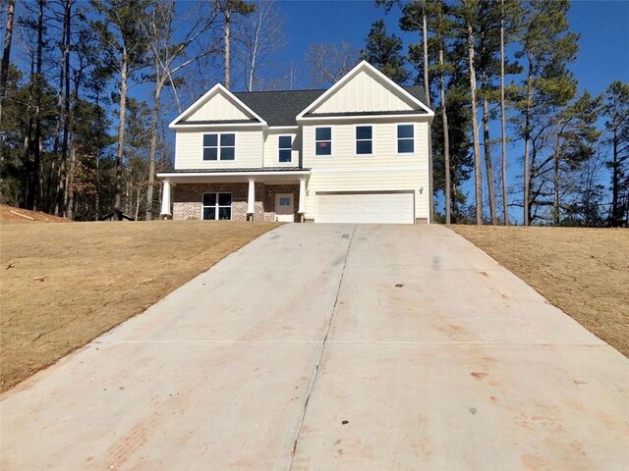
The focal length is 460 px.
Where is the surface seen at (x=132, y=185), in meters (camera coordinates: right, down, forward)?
(-19.18, -5.22, 48.22)

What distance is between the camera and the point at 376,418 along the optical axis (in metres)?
3.43

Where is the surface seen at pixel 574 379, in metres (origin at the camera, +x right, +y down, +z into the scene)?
(2.29, 1.27, 4.04)

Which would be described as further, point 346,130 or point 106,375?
point 346,130

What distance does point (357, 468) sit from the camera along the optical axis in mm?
2859

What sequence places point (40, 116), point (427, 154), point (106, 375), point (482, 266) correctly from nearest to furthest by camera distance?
point (106, 375), point (482, 266), point (427, 154), point (40, 116)

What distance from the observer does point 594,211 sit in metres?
37.2

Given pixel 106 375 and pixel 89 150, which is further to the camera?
pixel 89 150

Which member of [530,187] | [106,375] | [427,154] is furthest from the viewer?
[530,187]

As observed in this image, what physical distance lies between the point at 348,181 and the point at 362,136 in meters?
2.14

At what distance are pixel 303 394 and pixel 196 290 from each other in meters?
4.05

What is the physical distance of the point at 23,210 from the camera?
21594 millimetres

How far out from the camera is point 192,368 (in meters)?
4.49

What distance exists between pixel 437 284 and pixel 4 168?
41.0m

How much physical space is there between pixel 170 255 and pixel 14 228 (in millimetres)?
8196

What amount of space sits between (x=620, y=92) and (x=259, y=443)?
41985 millimetres

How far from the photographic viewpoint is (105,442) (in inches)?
128

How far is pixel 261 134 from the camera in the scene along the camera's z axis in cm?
2167

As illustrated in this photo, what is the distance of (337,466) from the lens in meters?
2.89

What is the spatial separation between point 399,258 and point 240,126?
14.5 m

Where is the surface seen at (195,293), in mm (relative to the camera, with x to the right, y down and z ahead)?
(-1895, 928, 7273)

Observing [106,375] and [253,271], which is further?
[253,271]

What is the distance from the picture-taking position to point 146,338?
543cm
